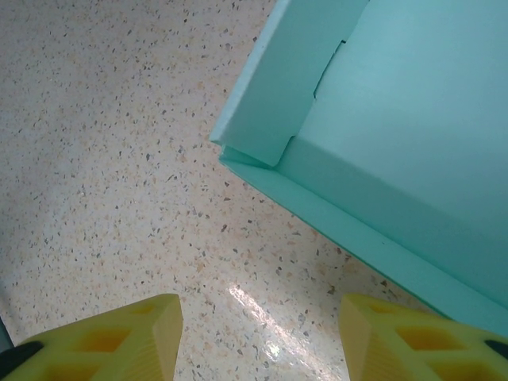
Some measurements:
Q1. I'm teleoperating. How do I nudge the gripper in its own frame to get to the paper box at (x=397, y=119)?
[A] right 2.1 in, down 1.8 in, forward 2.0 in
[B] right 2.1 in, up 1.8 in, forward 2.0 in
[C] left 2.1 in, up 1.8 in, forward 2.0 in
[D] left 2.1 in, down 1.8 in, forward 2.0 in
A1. B

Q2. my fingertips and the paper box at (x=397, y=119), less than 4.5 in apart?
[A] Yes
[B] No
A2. A

